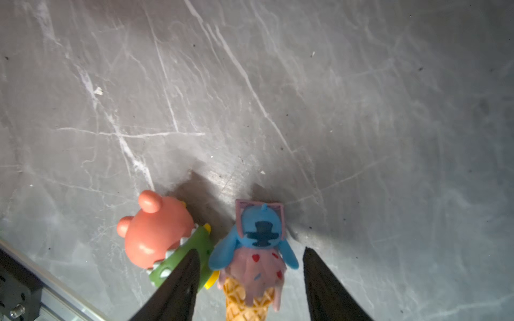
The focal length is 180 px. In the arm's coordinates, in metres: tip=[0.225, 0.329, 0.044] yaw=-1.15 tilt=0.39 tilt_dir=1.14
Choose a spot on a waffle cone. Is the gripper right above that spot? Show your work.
Waffle cone: pixel (247, 300)
Going straight down, the gripper lands at: (249, 256)
Error right in the image: about 0.001 m
Error up in the image: about -0.018 m
Image right, in the arm's axes = (cos(yaw), sin(yaw)) = (cos(-1.15), sin(-1.15)) = (0.408, -0.913)
Image up, in the arm's axes = (-sin(yaw), cos(yaw)) = (0.913, 0.408)
Move = error right * image right + error up * image up = 0.001 * (0.408, -0.913) + (-0.018) * (0.913, 0.408) = (-0.016, -0.008) m
New position = tip + move = (0.225, 0.329) + (-0.016, -0.008) = (0.209, 0.321) m
Distance to move = sqrt((-0.016)^2 + (-0.008)^2) = 0.018 m
Lined up (within 0.02 m)? 0.018 < 0.02, so yes
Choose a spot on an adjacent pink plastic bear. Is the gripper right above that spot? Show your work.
Adjacent pink plastic bear: pixel (155, 230)
Going straight down, the gripper lands at: (249, 256)
Error right in the image: about -0.053 m
Error up in the image: about 0.009 m
Image right, in the arm's axes = (cos(yaw), sin(yaw)) = (cos(-1.15), sin(-1.15)) = (0.408, -0.913)
Image up, in the arm's axes = (-sin(yaw), cos(yaw)) = (0.913, 0.408)
Move = error right * image right + error up * image up = -0.053 * (0.408, -0.913) + 0.009 * (0.913, 0.408) = (-0.013, 0.052) m
New position = tip + move = (0.225, 0.329) + (-0.013, 0.052) = (0.212, 0.381) m
Distance to move = sqrt((-0.013)^2 + 0.052^2) = 0.054 m
Lined up (within 0.02 m)? 0.054 >= 0.02, so no
